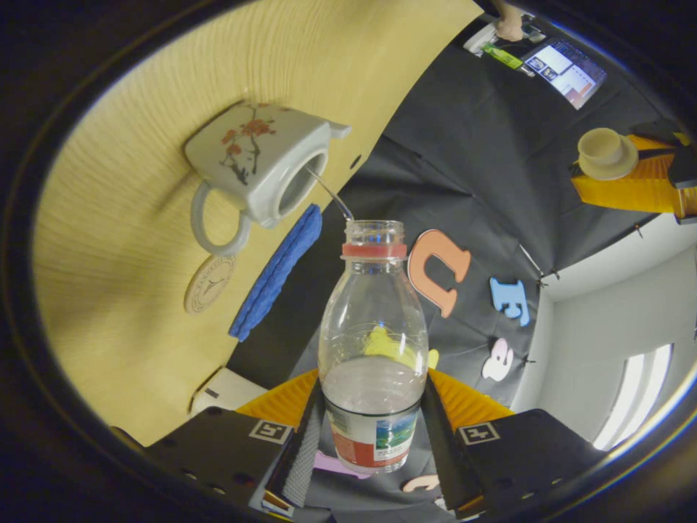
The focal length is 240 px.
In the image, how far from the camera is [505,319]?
40.00 inches

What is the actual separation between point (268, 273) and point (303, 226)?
14.5 centimetres

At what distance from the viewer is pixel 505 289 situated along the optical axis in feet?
3.556

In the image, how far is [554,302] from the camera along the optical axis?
2.278 m

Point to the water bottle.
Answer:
(372, 341)

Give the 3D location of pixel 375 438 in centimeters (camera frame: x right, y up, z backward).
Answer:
(1.1, -11.4, -9.7)

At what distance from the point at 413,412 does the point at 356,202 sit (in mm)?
814

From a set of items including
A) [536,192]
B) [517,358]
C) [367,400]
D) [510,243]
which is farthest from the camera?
[510,243]

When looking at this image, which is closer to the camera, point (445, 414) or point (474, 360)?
point (445, 414)

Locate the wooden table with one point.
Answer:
(150,305)

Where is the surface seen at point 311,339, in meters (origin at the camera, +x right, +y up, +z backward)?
(-0.117, -0.263, -0.664)

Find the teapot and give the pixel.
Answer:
(252, 163)

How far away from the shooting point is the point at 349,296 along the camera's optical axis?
0.368ft

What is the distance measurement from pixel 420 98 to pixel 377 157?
1.213ft

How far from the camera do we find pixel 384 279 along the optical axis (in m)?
0.111

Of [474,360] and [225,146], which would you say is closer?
[225,146]

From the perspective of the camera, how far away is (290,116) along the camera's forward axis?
0.083m

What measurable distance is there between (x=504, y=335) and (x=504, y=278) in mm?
367

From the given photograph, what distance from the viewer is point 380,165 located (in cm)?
92.3

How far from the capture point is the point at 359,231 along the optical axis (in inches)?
4.42
